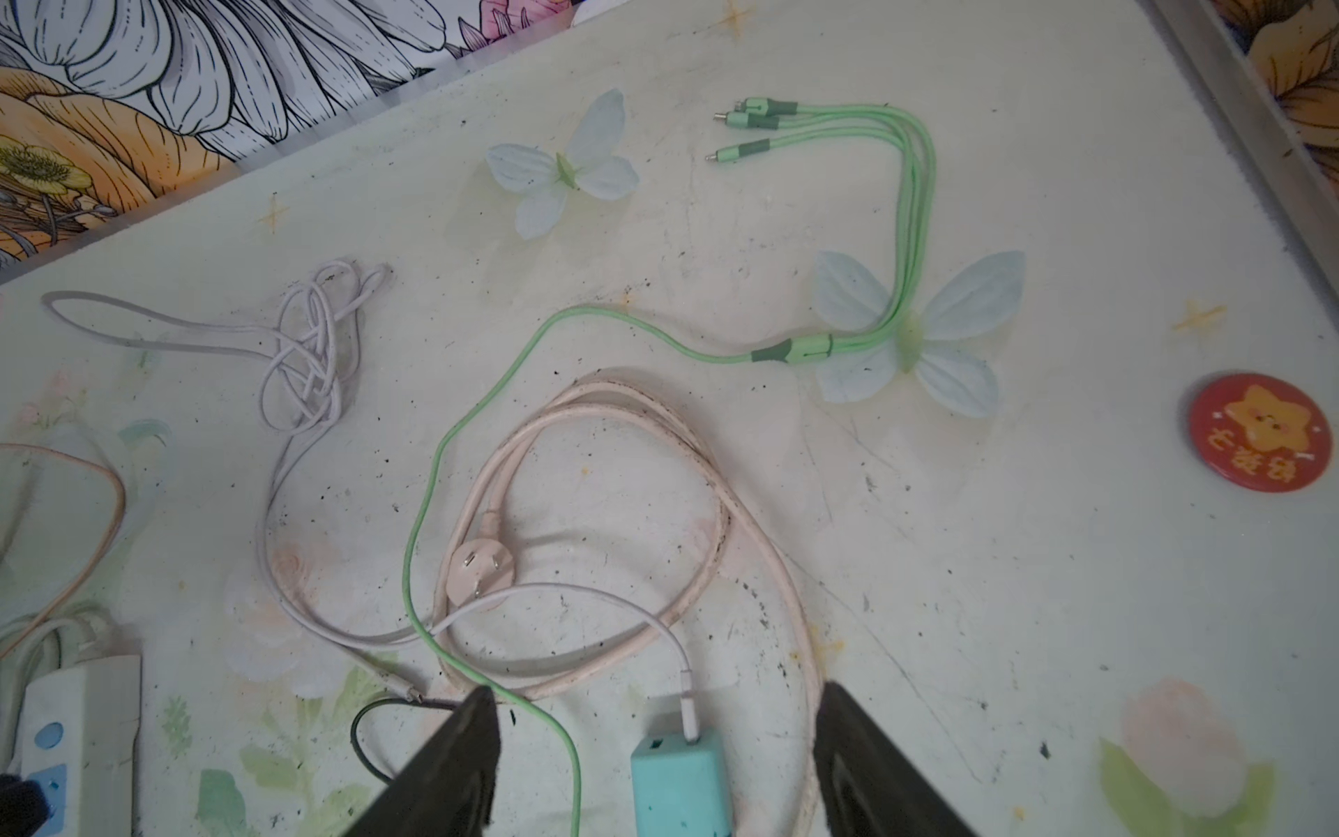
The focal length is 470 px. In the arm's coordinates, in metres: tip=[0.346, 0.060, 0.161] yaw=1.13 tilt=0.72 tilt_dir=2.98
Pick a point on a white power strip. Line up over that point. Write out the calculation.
White power strip: pixel (104, 725)
Spot straight below the gripper: (724, 617)
Error right in the image ≈ -0.382 m
Error up in the image ≈ -0.063 m
Image right, in the arm's axes = (cos(yaw), sin(yaw)) = (cos(1.13), sin(1.13)) = (0.427, 0.904)
Image up, in the arm's axes = (-sin(yaw), cos(yaw)) = (-0.904, 0.427)
Move = error right * image right + error up * image up = -0.382 * (0.427, 0.904) + (-0.063) * (-0.904, 0.427) = (-0.106, -0.372) m
Goal = tip + move = (0.346, 0.060) + (-0.106, -0.372) = (0.240, -0.312) m
Distance to move = sqrt((-0.106)^2 + (-0.372)^2) = 0.387 m
Already lined up (within 0.02 m)? 0.387 >= 0.02, so no
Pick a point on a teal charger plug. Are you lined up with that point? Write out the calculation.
Teal charger plug: pixel (681, 789)
Spot straight below the gripper: (724, 617)
Error right in the image ≈ -0.019 m
Error up in the image ≈ -0.063 m
Image right, in the arm's axes = (cos(yaw), sin(yaw)) = (cos(1.13), sin(1.13)) = (0.427, 0.904)
Image up, in the arm's axes = (-sin(yaw), cos(yaw)) = (-0.904, 0.427)
Move = error right * image right + error up * image up = -0.019 * (0.427, 0.904) + (-0.063) * (-0.904, 0.427) = (0.049, -0.044) m
Goal = tip + move = (0.346, 0.060) + (0.049, -0.044) = (0.395, 0.016) m
Distance to move = sqrt(0.049^2 + (-0.044)^2) = 0.066 m
Lined up (within 0.02 m)? 0.066 >= 0.02, so no
